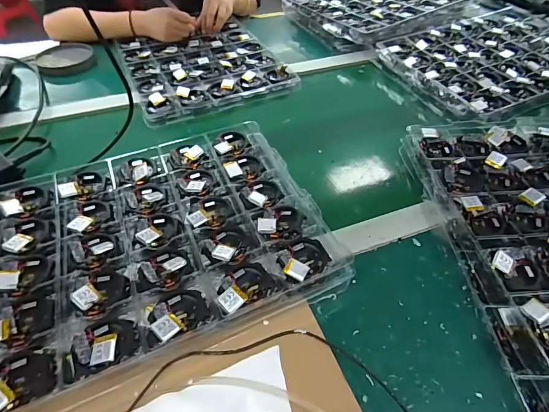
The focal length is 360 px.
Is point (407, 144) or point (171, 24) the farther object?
point (171, 24)

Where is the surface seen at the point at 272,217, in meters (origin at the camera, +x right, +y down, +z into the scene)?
(-0.002, 0.012, 0.435)

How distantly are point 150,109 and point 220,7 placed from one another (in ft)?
1.23

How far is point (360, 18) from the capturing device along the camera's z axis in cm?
81.3

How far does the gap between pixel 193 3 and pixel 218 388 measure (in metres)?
0.97

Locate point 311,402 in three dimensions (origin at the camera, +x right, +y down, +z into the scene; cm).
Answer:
(3.3, 17.4, 33.1)

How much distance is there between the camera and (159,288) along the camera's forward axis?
0.38 m

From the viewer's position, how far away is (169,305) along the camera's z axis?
0.37 metres

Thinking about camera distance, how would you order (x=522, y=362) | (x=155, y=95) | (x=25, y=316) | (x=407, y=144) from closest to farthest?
(x=522, y=362), (x=25, y=316), (x=407, y=144), (x=155, y=95)

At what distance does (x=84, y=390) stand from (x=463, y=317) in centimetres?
37.1

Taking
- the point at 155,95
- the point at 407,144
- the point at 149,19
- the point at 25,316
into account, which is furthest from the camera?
the point at 149,19

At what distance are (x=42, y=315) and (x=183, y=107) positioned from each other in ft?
1.34

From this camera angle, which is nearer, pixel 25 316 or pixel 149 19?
pixel 25 316

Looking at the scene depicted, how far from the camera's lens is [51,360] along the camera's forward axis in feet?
1.10

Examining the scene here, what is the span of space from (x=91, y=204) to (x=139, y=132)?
193 mm

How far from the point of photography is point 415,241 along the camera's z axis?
0.45 m

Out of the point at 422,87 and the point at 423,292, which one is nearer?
the point at 423,292

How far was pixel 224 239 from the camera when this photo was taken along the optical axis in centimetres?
42.5

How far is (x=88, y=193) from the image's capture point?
0.48 m

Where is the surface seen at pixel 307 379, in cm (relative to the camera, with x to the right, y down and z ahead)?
(3.2, 16.0, 34.6)

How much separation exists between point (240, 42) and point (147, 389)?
2.398ft

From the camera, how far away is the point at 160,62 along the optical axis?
0.76 m

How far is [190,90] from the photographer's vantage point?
26.54 inches
